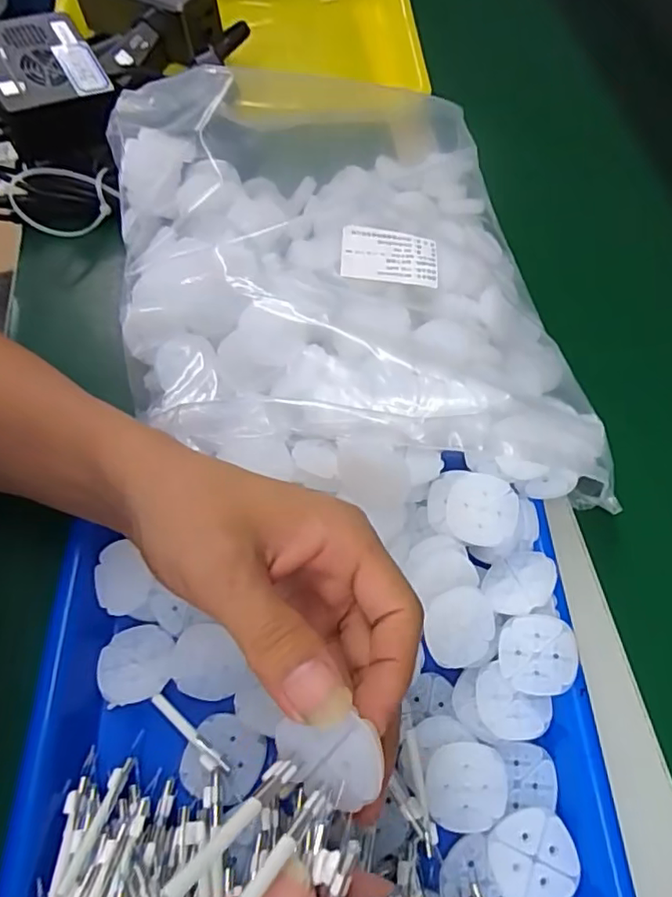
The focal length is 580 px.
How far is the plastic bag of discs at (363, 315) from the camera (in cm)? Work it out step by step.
Edges: (136, 395), (586, 395)
Actual size: about 28.4 cm
Size in pixels = 586 - 136 = 450 px
Depth = focal length * actual size / size in pixels = 580 * 28.4 / 450 = 36.6 cm
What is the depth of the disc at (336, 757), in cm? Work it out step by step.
Edges: (278, 757), (383, 757)
Actual size: about 3.3 cm
Size in pixels = 383 - 278 = 105 px
Depth = focal length * actual size / size in pixels = 580 * 3.3 / 105 = 18.2 cm
